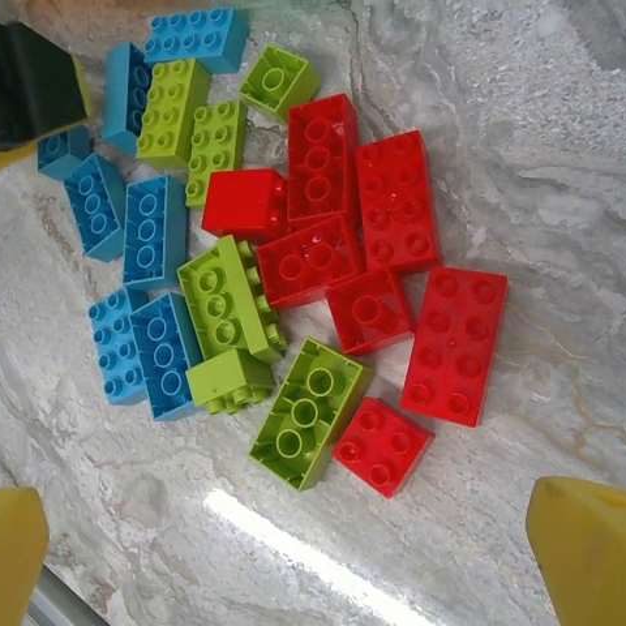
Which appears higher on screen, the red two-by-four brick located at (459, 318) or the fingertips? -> the red two-by-four brick located at (459, 318)
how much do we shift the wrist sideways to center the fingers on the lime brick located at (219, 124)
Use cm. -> 3.7 to the left
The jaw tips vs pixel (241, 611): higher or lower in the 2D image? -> higher
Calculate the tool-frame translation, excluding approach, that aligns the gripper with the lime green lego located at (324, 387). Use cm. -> 2.0 to the right, 6.3 down
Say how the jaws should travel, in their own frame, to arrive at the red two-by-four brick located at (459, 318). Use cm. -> 7.4 to the right, 2.1 down, 12.2 forward
